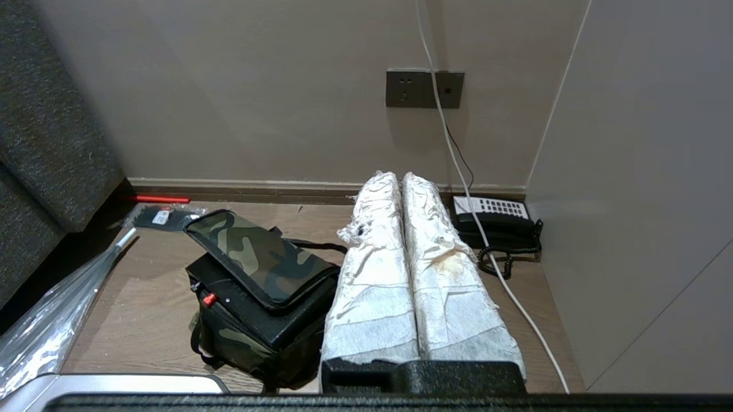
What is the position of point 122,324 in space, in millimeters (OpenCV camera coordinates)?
(-558, 262, 829)

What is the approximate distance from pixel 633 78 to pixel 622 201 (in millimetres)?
203

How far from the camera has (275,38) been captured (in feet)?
2.584

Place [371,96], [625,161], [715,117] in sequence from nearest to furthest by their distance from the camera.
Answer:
[715,117] → [625,161] → [371,96]

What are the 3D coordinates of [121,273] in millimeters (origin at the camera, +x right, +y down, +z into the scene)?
(-626, 166, 929)

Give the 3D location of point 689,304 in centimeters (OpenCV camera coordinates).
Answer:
(42.2, 12.6, 47.8)

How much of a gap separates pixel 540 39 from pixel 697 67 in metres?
0.353

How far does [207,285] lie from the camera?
725mm

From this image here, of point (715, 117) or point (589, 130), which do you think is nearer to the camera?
point (715, 117)

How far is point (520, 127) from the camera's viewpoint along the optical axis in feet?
3.010

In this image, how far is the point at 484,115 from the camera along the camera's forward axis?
898 mm

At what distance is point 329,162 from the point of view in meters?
1.020

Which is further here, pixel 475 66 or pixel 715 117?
pixel 475 66

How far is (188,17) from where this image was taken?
0.766 m

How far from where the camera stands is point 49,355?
29.51 inches

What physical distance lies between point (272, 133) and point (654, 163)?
0.807 m

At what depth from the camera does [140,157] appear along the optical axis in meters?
1.038

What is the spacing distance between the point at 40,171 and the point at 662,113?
1.156 meters

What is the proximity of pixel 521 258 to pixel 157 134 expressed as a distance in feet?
3.325

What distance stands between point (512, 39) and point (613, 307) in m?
0.563

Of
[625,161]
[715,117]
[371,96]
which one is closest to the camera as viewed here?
[715,117]

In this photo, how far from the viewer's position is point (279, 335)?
2.111 feet

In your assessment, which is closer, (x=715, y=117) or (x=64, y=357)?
(x=715, y=117)
